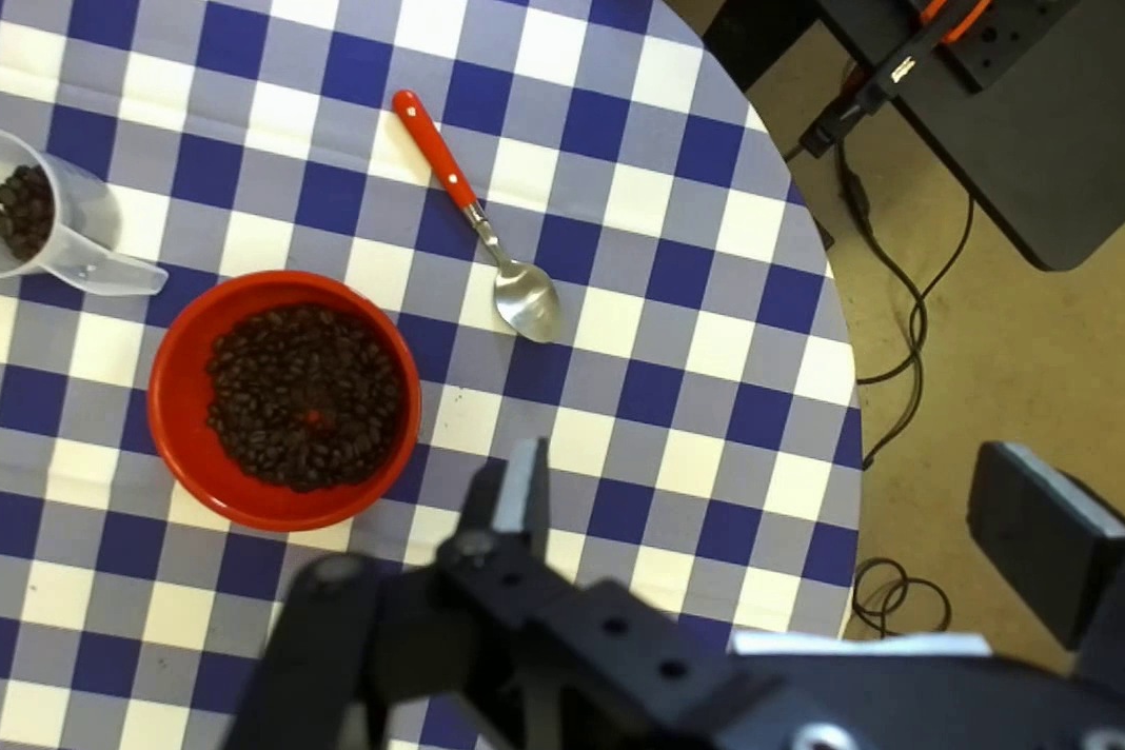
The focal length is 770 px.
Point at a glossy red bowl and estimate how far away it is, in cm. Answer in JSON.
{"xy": [176, 407], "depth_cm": 47.7}
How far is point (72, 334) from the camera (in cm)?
51.0
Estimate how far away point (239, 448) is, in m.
0.502
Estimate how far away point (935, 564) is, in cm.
142.3
